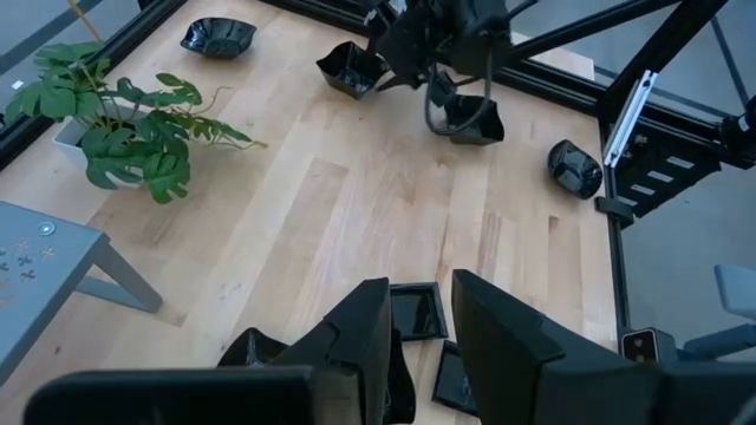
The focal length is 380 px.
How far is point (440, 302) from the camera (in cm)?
42.4
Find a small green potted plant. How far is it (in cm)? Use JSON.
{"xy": [122, 139], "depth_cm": 34.0}
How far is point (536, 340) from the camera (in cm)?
6.5
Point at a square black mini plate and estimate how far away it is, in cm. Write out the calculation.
Pixel: (418, 318)
Edge pixels: (416, 284), (421, 339)
Size in pixels = sqrt((421 - 416)^2 + (339 - 284)^2) = 55 px
Real size ≈ 5.9 cm
Depth = focal length * real size / size in pixels = 380 * 5.9 / 55 = 40.8 cm
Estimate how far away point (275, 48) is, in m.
0.60
